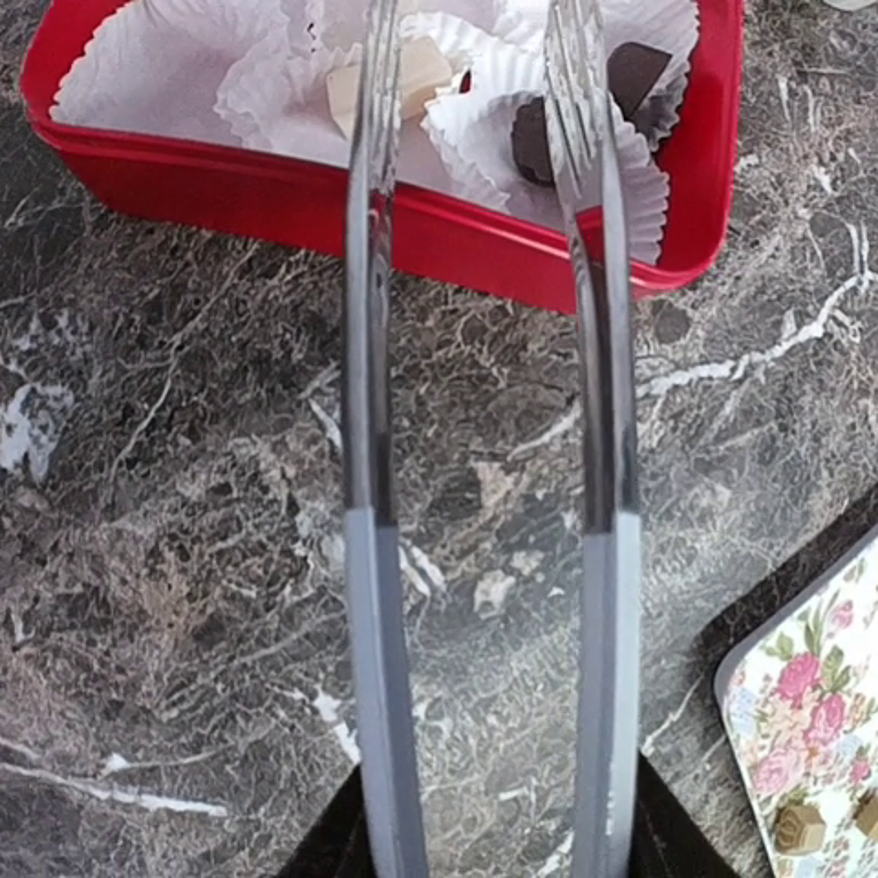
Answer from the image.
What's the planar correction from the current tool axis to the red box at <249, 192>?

The sideways and vertical offset from the gripper's axis to the red box at <249, 192> is 6.0cm left and 8.6cm up.

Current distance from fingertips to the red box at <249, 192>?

About 13.5cm from the red box at <249, 192>.

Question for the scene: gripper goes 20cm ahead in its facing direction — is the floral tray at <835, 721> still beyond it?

no

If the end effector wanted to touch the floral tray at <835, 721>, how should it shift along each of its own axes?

Move the gripper 16.6cm right, 14.0cm down and 11.4cm forward.

